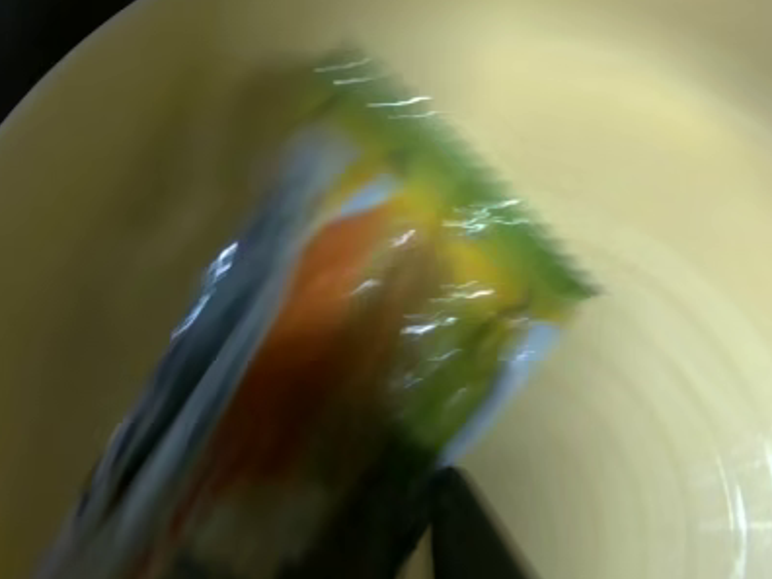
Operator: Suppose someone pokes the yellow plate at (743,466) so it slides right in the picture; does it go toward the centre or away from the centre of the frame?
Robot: away from the centre
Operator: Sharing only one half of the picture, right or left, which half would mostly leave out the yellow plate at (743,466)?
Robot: left
